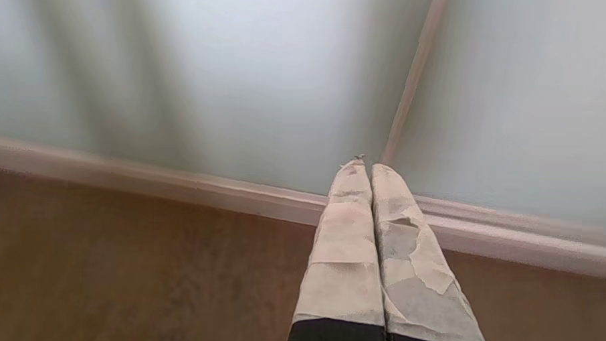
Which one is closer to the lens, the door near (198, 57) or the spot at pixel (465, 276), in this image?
the door near (198, 57)
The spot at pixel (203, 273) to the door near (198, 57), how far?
392 mm
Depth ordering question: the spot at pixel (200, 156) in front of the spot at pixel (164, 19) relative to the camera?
nope
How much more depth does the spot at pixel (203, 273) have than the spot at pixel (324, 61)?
228 mm
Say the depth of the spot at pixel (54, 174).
892 mm
